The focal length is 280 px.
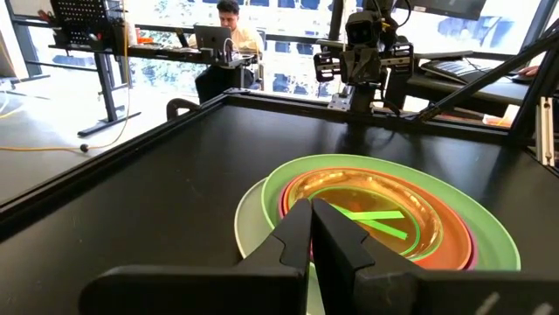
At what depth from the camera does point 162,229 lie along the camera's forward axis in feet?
1.041

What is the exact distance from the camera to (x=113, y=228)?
313 millimetres

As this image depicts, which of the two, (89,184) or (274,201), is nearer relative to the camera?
(274,201)

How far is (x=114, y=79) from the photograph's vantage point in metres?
3.094

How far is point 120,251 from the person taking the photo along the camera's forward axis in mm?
285

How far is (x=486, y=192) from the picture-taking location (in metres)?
0.443

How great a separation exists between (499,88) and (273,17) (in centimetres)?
226.8

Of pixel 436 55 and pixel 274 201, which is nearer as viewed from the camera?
pixel 274 201

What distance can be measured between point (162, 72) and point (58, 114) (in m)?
1.143

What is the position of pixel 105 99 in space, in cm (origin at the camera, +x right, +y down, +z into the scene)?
(-168.8, -58.2, 268.0)

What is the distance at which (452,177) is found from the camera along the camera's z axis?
48.0cm

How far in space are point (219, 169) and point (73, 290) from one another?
24.1 cm

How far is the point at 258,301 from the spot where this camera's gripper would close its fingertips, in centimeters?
7.5

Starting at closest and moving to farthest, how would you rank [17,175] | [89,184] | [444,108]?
[89,184] < [444,108] < [17,175]

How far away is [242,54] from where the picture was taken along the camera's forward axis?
229.3cm

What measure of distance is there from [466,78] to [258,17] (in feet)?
7.428

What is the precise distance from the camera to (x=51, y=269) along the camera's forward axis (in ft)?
0.849

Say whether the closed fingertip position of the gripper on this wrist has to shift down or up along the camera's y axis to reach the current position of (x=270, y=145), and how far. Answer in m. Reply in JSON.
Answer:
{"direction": "up", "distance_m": 0.047}

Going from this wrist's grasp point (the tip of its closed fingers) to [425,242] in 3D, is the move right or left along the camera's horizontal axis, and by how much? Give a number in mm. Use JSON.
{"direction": "right", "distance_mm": 132}

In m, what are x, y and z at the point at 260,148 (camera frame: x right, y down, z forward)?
(-0.039, -0.022, 0.523)

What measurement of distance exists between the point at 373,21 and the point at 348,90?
29.4 cm

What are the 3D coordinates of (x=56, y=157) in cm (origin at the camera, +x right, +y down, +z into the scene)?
(-174.6, -2.5, 216.5)

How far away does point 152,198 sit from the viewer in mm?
367

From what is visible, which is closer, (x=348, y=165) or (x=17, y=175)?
(x=348, y=165)

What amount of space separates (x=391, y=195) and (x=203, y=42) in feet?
6.943

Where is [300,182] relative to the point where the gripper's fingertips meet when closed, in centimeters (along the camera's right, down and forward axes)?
(1.2, 0.8, 23.7)

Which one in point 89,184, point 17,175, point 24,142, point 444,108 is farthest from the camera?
point 24,142
